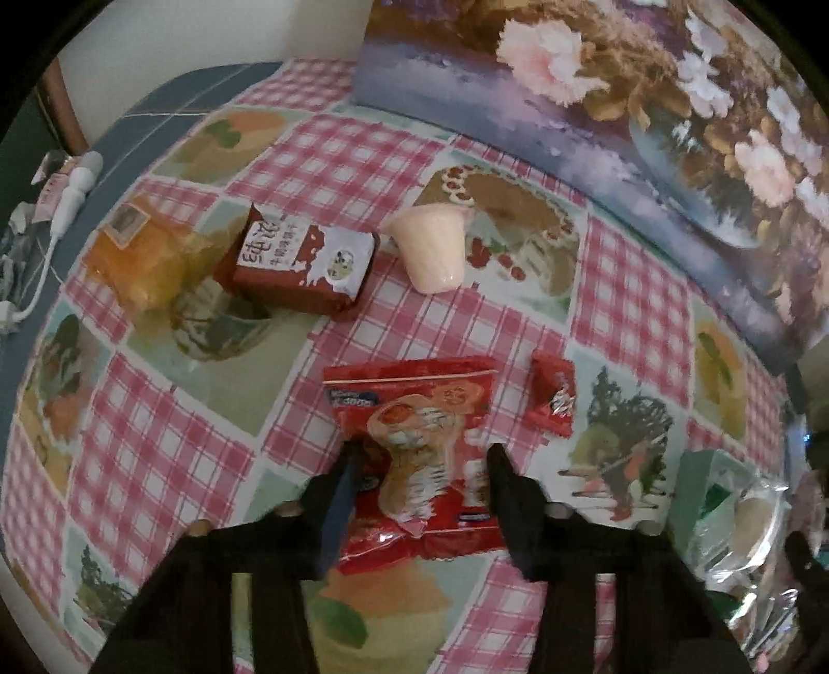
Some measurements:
Q: Can you confirm whether the pale jelly cup is narrower than 1.7 centimeters? True or false?
A: false
Q: right or left: where does the small red sweet have to go to get to the red snack packet?
A: left
Q: If the small red sweet seen at (x=554, y=396) had to go to where the pale jelly cup seen at (x=432, y=246) is, what would the move be in the camera's left/right, up/down and forward/back directions?
A: left: 6.1 centimeters, then up: 7.2 centimeters, then back: 0.4 centimeters
